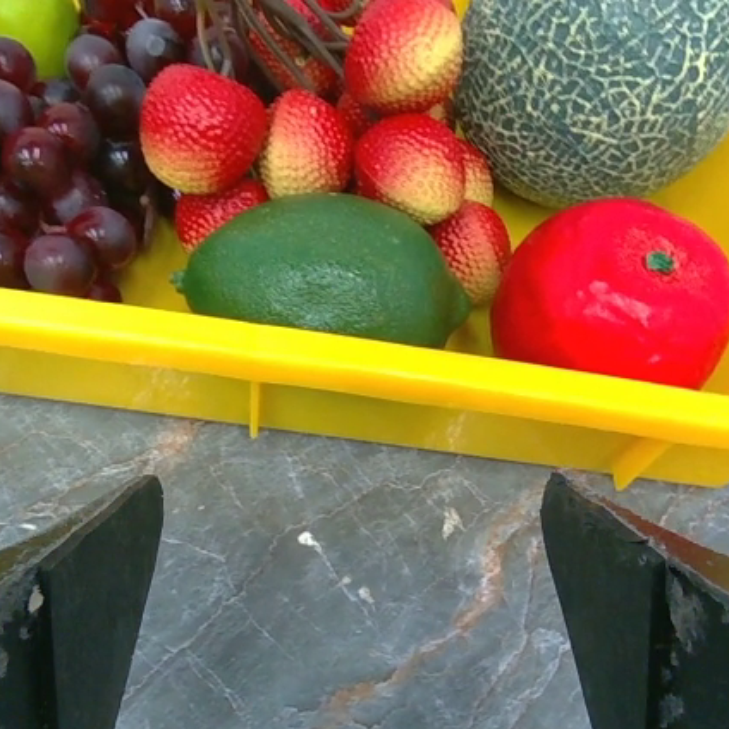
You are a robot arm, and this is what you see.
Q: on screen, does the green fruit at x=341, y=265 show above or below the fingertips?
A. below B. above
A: B
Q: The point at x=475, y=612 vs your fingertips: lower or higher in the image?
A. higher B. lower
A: B
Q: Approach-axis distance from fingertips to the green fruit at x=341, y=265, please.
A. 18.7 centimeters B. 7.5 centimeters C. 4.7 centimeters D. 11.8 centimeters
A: B
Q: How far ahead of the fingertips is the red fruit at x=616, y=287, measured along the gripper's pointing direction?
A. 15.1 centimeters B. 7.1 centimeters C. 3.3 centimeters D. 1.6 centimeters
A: B
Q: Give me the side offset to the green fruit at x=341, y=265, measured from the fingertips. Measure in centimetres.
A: left by 0.2 centimeters
